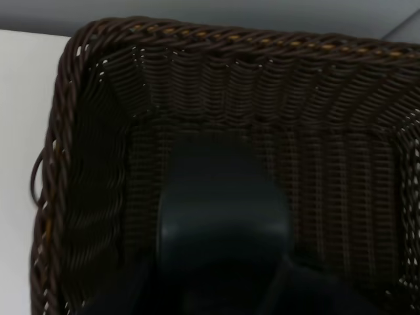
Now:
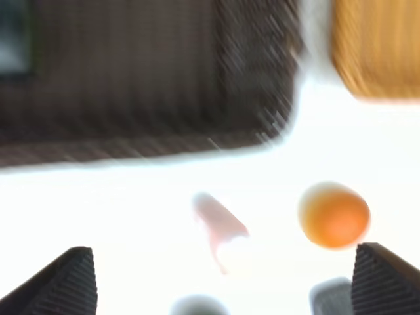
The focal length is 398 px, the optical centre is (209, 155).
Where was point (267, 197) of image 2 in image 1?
out of view
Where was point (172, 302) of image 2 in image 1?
out of view
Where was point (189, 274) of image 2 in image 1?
out of view
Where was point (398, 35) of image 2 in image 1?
out of view
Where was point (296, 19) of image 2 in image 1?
out of view
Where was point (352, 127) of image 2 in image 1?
out of view
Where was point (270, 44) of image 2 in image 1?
out of view
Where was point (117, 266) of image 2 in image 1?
out of view
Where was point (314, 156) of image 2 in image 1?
out of view
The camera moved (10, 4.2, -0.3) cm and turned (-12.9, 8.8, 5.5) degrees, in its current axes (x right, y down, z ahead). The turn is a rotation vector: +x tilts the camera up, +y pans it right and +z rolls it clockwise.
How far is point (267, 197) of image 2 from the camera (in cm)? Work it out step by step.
Same point in image 1: out of view, so can't triangulate
Depth ≈ 37.7 cm
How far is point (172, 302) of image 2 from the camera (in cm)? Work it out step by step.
Same point in image 1: out of view, so can't triangulate
Depth ≈ 35.6 cm
